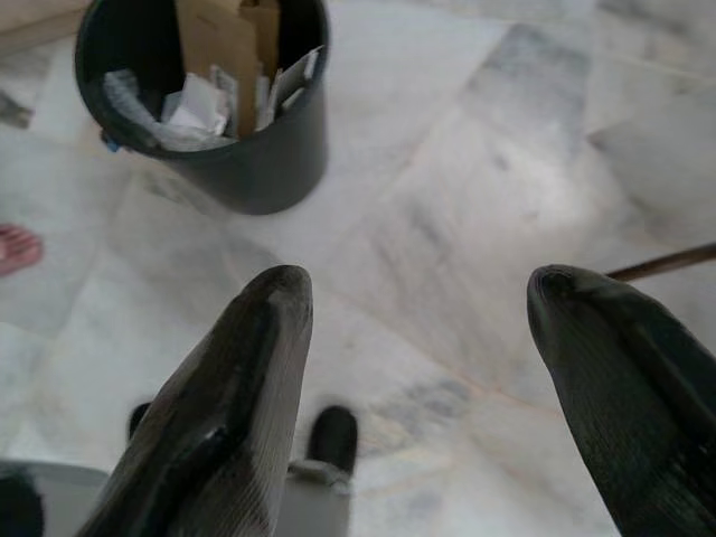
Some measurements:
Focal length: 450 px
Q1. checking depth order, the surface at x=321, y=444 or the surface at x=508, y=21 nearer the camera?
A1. The surface at x=321, y=444.

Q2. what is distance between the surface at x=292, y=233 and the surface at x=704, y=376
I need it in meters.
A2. Approximately 0.69 meters.

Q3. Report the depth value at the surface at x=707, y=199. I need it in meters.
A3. Approximately 0.79 meters.

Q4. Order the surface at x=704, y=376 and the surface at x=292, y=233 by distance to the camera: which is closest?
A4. The surface at x=704, y=376.

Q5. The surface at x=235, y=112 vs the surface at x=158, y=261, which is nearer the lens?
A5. The surface at x=235, y=112.

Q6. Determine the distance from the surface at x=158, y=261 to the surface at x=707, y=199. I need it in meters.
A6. Approximately 0.94 meters.

